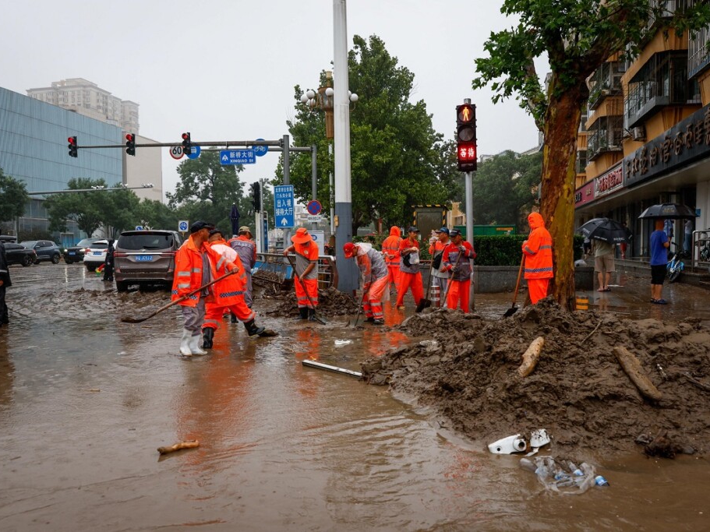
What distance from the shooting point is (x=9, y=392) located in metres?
6.02

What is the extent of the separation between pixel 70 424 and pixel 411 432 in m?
2.67

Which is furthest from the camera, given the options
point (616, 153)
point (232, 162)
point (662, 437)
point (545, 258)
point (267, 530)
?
point (616, 153)

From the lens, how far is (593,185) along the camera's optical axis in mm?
34948

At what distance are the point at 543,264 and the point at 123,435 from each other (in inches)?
265

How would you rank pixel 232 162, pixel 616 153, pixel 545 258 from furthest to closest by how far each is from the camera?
pixel 616 153
pixel 232 162
pixel 545 258

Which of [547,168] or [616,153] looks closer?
[547,168]

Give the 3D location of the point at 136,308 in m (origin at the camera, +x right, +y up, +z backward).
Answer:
(-4.65, -0.91, -13.41)

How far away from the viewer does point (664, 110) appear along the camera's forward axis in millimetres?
24225

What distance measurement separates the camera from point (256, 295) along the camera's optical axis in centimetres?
1598

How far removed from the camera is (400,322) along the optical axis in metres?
10.9

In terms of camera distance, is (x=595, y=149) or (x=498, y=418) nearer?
(x=498, y=418)

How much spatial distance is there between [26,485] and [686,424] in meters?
4.44

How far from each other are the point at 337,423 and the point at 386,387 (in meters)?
1.23

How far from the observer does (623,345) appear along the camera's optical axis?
5.64m

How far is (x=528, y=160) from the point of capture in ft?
196

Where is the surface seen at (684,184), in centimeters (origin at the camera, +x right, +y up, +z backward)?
(1243, 306, -2426)

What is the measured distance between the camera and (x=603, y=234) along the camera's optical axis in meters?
14.5

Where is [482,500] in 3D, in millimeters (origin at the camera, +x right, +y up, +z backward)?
(712, -1308, -3557)

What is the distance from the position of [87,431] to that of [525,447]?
3215 mm

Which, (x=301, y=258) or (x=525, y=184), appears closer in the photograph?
(x=301, y=258)

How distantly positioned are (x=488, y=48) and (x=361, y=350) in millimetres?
5258

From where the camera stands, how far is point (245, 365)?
23.7ft
